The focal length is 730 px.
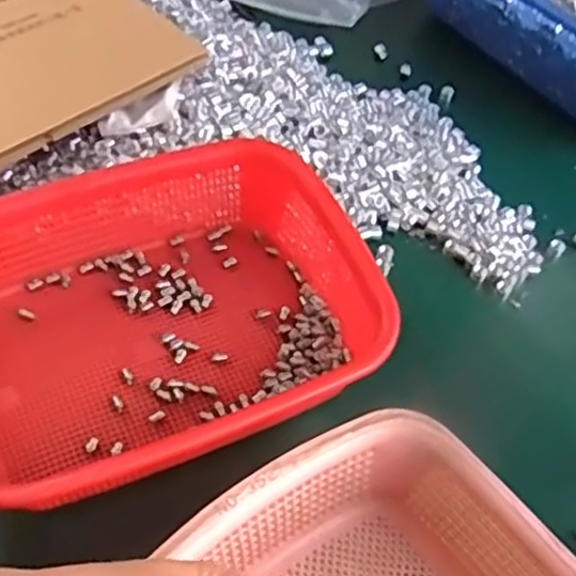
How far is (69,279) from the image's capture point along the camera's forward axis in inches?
20.91

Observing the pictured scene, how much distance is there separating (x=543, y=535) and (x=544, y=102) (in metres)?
0.483

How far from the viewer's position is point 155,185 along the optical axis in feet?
1.739

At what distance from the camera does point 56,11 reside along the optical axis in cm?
66.6

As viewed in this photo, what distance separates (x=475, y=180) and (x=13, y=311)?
39.2 centimetres

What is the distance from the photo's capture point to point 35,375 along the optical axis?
485 millimetres

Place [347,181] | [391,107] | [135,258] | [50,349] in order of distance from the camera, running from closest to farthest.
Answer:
[50,349] < [135,258] < [347,181] < [391,107]

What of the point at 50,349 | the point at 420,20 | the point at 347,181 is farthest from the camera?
the point at 420,20

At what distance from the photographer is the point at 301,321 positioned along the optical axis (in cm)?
52.3

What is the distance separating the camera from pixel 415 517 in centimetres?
43.5

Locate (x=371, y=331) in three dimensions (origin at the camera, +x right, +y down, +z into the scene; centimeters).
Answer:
(5.2, 2.9, 46.0)

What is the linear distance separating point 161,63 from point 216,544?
16.44 inches

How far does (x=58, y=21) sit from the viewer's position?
25.94 inches

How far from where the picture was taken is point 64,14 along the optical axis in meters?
0.665

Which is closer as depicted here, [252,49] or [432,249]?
[432,249]

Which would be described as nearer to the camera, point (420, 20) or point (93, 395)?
point (93, 395)

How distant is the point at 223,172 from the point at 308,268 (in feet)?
0.309

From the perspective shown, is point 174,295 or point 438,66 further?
point 438,66

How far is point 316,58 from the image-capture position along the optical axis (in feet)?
2.390

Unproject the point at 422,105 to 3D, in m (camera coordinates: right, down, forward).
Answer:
(0.123, -0.163, 0.700)

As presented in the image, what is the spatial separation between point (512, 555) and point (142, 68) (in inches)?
18.18

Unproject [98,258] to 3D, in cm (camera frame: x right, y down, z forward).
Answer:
(-13.9, -2.0, 54.2)

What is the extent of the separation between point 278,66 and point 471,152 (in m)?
0.192
